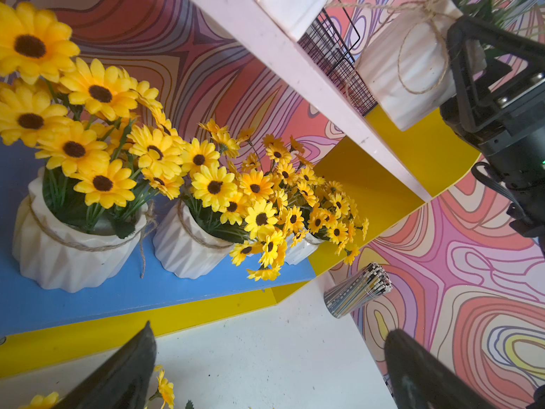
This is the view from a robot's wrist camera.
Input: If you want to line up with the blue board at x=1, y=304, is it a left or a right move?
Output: Left.
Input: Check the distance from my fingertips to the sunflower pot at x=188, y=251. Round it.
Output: About 20 centimetres.
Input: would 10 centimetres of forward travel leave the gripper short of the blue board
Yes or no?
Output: No.
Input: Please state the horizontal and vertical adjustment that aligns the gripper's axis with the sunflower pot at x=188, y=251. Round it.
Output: 9 centimetres to the left, 8 centimetres down.
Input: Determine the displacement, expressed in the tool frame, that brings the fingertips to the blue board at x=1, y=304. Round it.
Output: 21 centimetres to the left, 6 centimetres down, 7 centimetres forward.
